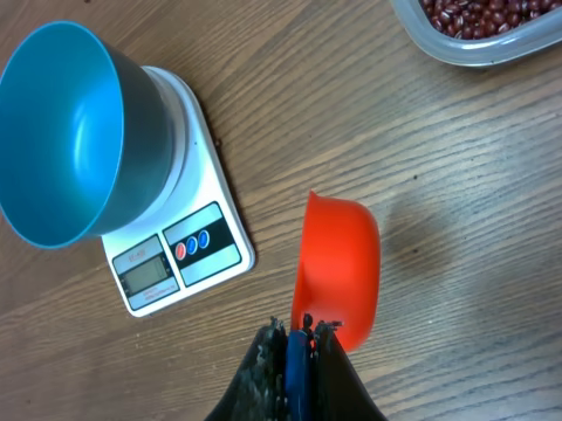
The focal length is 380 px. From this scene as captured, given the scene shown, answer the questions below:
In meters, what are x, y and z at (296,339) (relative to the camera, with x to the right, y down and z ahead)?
(0.004, 0.027, 0.080)

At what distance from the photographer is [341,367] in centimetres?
7.0

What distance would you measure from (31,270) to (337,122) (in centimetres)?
42.4

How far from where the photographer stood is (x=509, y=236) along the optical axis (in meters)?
0.228

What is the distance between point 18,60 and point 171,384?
30.7 cm

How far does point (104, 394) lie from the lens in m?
0.416

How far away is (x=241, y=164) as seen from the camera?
0.331m

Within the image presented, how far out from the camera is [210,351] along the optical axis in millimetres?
345

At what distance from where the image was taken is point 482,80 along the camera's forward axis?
0.237 meters

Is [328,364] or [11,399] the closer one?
[328,364]

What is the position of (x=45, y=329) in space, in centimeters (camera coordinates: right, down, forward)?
(-27.8, 14.1, 46.9)

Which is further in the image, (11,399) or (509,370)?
(11,399)

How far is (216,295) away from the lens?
1.126 ft

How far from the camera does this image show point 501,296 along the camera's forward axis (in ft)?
0.755

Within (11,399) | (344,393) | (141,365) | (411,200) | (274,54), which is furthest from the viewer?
(11,399)

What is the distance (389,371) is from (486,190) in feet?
0.467

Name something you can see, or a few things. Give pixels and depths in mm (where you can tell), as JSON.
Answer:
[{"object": "white scale", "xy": [189, 235], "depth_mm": 332}, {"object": "orange-red scoop", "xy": [341, 269]}, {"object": "clear tub", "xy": [487, 53]}, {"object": "dark red beans", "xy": [487, 15]}, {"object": "blue bowl", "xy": [55, 130], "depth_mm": 359}]

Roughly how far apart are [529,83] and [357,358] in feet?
0.718
